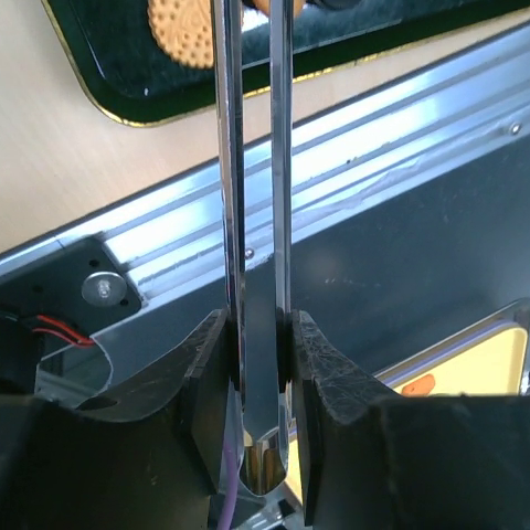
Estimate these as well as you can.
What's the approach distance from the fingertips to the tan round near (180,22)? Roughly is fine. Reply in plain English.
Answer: Estimated 6 inches.
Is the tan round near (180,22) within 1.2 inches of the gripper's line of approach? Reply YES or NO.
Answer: NO
